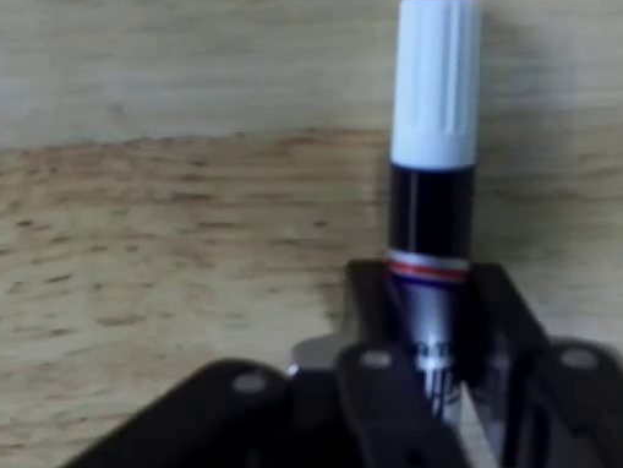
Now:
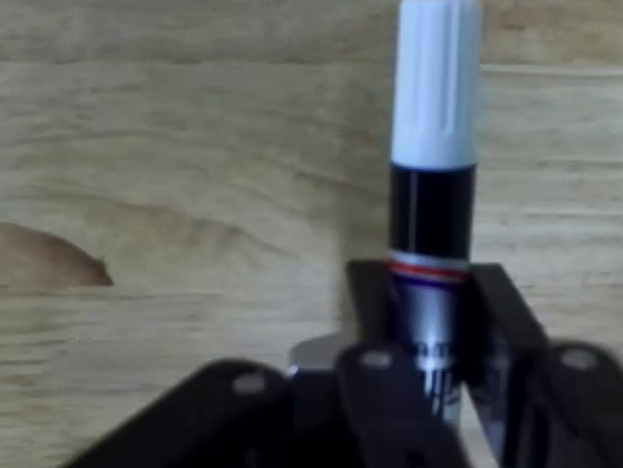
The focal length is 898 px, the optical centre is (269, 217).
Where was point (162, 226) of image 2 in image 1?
out of view
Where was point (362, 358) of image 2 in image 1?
on the gripper
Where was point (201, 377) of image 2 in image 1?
on the gripper
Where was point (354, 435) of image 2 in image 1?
on the gripper
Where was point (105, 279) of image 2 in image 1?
out of view
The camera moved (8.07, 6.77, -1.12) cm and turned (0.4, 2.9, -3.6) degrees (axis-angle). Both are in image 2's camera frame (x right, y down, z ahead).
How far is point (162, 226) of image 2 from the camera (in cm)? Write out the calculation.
In image 1: out of view, so can't triangulate
Depth by eye ≈ 20.2 cm
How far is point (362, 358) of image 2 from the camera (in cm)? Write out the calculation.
In image 1: it moves with the camera, so can't triangulate
Depth by eye ≈ 12.8 cm
